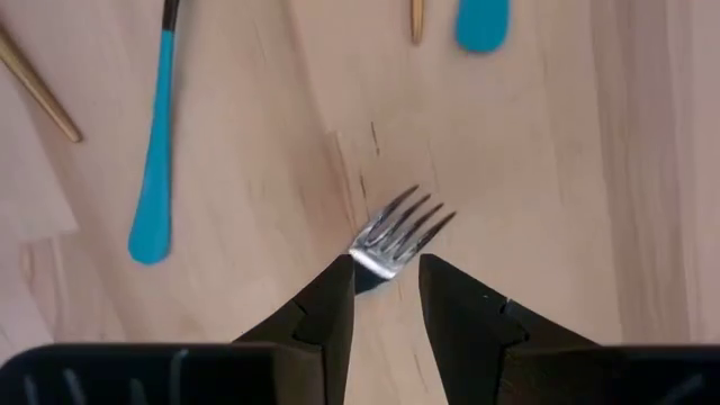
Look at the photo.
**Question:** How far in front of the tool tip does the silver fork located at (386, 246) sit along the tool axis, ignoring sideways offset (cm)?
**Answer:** Around 5.5 cm.

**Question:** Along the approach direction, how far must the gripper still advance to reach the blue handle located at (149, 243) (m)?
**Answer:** Around 0.068 m.

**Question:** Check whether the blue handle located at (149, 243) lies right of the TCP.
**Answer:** Nope.

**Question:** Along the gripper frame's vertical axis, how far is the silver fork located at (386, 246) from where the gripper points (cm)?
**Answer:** Down: 2.2 cm.

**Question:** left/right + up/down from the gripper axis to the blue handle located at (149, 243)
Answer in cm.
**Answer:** Left: 11.5 cm, down: 2.7 cm.

